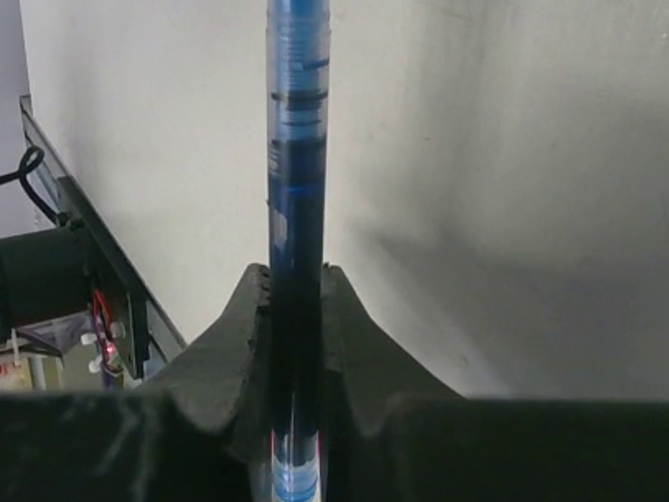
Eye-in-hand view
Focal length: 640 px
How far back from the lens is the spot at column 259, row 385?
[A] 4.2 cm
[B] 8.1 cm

B

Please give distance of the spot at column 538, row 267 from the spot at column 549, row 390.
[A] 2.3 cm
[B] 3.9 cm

A

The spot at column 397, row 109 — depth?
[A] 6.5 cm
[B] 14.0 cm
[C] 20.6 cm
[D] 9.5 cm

B

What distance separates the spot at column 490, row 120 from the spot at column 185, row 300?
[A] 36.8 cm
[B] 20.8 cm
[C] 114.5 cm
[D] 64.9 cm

B

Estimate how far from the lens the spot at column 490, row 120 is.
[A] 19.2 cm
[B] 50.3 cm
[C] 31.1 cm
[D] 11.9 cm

D

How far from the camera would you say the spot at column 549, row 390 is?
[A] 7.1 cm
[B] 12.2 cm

B

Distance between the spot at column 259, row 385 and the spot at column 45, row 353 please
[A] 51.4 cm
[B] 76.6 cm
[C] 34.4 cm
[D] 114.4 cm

B

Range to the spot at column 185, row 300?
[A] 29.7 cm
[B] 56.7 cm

A

